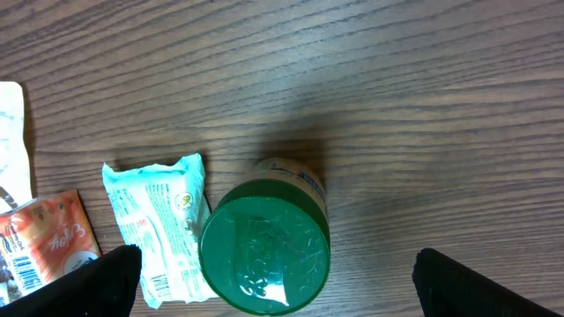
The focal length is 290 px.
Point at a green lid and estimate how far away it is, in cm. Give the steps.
Location: (265, 234)
Edge pixels: (200, 246), (329, 246)
Apparent size = 329 - 200 = 129 px
Actual size ~ 6.2 cm
Distance from the camera = focal length * actual size / apparent size = 290 * 6.2 / 129 = 13.9 cm
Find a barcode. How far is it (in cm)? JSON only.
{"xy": [159, 280], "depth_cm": 22.6}
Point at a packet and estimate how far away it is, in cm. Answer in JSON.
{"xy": [155, 192], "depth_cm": 19.9}
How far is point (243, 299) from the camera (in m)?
0.138
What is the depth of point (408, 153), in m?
0.200
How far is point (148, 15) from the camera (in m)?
0.201
